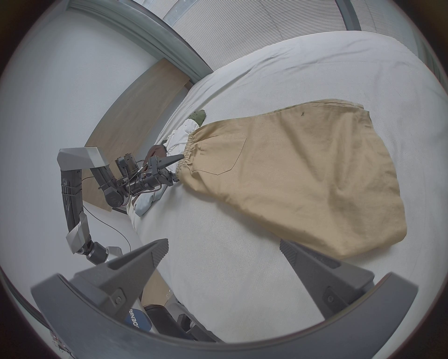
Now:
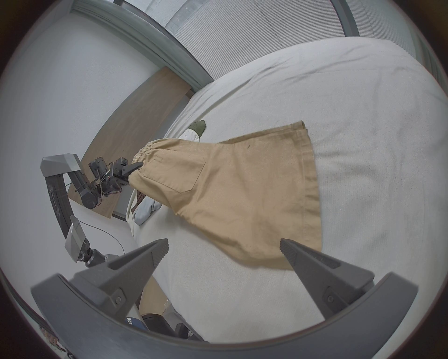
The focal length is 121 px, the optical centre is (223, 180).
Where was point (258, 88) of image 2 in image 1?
[259, 78]
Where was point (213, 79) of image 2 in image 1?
[212, 70]
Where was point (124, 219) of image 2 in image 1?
[124, 212]
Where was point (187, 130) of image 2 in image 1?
[187, 120]
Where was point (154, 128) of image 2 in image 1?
[153, 120]
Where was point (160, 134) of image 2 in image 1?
[160, 125]
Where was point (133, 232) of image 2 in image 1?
[134, 224]
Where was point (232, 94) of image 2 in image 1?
[232, 84]
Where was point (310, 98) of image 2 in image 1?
[311, 86]
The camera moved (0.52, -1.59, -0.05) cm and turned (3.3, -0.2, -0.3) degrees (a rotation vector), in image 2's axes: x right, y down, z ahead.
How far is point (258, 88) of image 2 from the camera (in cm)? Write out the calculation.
In image 1: (259, 78)
Lens distortion: too large to triangulate
Estimated depth ~ 40.0 cm
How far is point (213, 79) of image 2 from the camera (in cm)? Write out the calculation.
In image 1: (212, 70)
Lens distortion: too large to triangulate
Estimated depth ~ 104.6 cm
